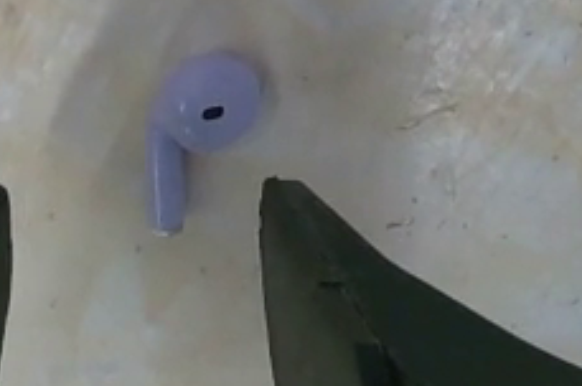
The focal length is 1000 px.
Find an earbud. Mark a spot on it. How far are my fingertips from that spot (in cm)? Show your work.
Where the fingertips would meet: at (139, 199), depth ≈ 14.9 cm
Earbud: at (207, 105), depth ≈ 16.1 cm
Ahead = object depth - fingertip depth = 16.1 - 14.9 = 1.2 cm
Right of the fingertips ≈ 1.1 cm
Down from the fingertips ≈ -1.4 cm
Distance = √(ahead² + right² + down²) = √(1.2² + 1.1² + (-1.4)²) = 2.1 cm
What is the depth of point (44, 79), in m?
0.167
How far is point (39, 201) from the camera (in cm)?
17.4
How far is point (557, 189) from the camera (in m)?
0.161
